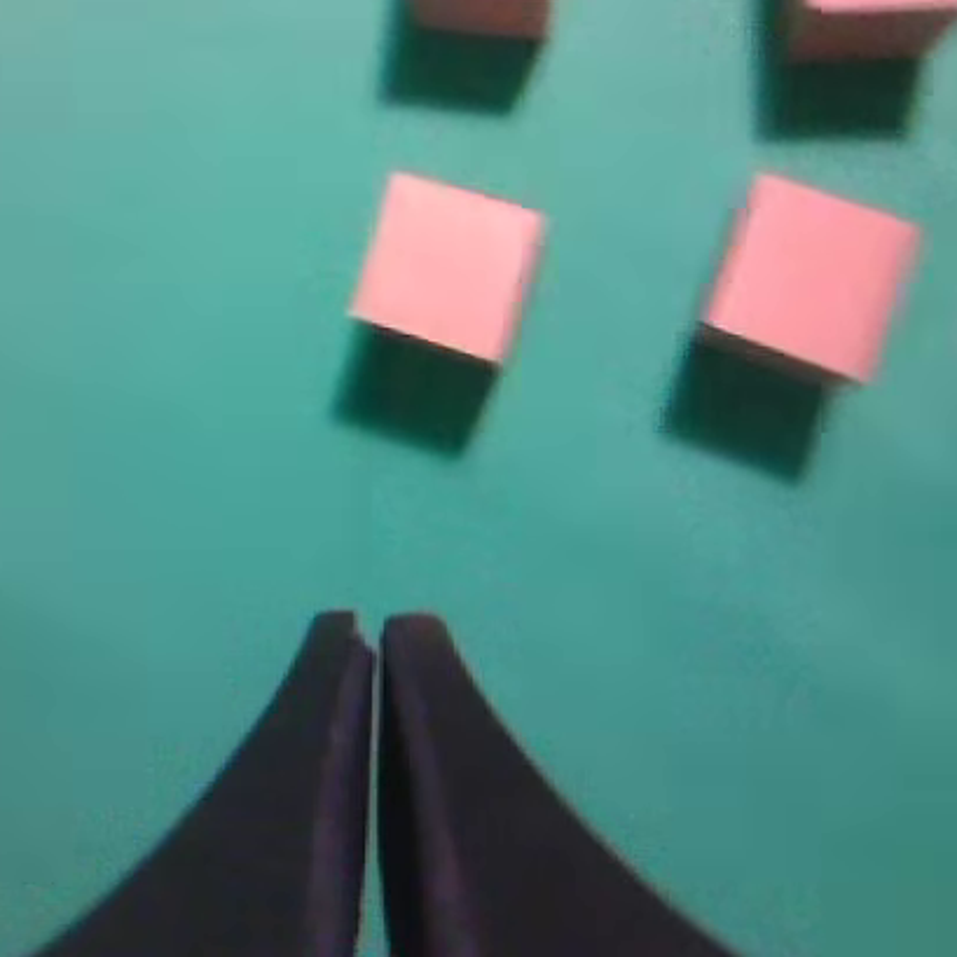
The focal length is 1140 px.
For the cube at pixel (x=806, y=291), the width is 3cm.
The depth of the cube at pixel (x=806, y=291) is 22cm.
